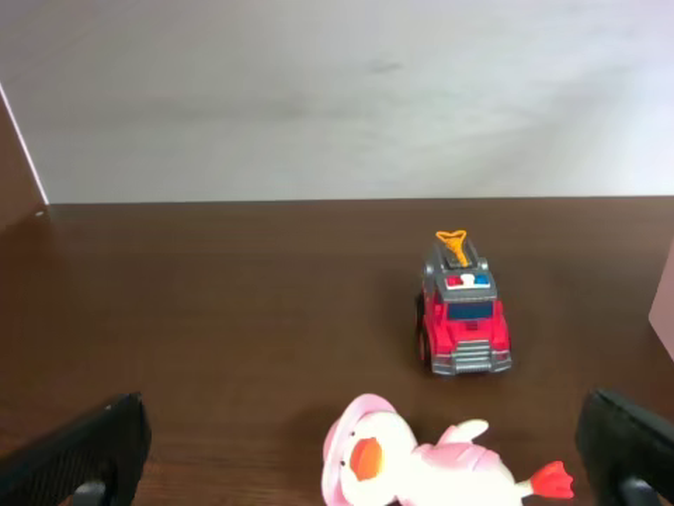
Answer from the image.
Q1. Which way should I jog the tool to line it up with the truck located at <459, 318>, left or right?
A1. right

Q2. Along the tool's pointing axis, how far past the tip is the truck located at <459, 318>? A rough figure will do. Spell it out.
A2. twenty centimetres

